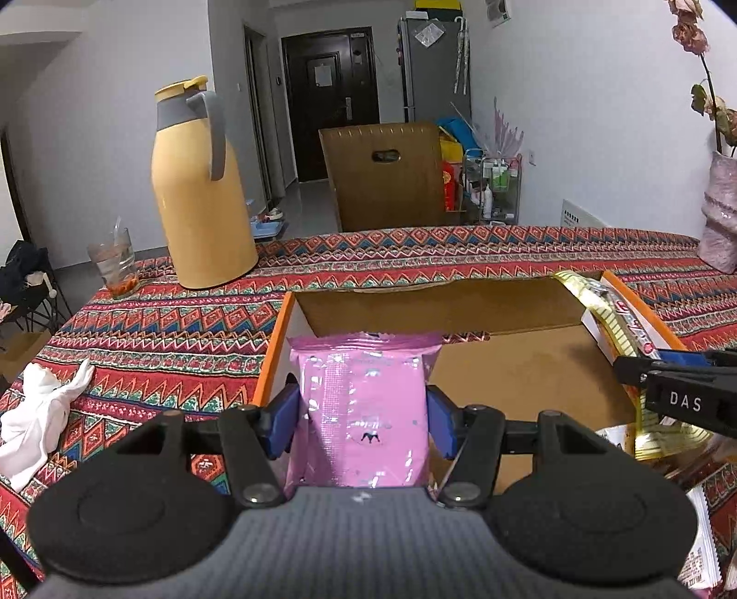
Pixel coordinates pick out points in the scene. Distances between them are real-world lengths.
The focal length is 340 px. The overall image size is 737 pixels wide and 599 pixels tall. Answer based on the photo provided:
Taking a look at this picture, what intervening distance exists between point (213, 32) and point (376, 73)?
2.537 metres

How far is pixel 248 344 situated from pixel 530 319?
301 mm

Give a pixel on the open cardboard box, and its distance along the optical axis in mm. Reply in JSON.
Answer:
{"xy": [415, 309], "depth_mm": 319}

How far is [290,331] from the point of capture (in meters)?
0.274

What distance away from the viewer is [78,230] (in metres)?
2.495

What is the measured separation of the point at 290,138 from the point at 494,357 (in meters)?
4.692

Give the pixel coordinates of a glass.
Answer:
(115,267)

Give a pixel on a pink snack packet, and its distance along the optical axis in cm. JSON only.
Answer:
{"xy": [362, 406], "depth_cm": 13.8}

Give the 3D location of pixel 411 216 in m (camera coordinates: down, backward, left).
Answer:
(-0.305, -1.119, -0.161)

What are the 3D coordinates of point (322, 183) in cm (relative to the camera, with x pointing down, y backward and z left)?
(-164.3, -431.6, 53.4)

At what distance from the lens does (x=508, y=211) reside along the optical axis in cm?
193.9

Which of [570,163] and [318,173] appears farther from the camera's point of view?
[318,173]

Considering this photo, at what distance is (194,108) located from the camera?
14.56 inches

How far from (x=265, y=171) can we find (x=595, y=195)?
10.329 feet

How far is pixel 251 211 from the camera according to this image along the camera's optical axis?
9.593ft

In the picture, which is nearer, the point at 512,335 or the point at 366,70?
the point at 512,335

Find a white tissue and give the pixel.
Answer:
(37,410)

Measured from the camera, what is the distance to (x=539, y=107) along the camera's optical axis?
1367 millimetres

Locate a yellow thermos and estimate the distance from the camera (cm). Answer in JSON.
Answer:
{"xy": [201, 194], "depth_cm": 41.5}

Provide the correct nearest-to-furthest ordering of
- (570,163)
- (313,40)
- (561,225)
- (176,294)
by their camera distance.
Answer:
(176,294), (570,163), (561,225), (313,40)

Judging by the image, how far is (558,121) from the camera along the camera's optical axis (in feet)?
4.025

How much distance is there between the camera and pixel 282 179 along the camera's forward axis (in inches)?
155.06
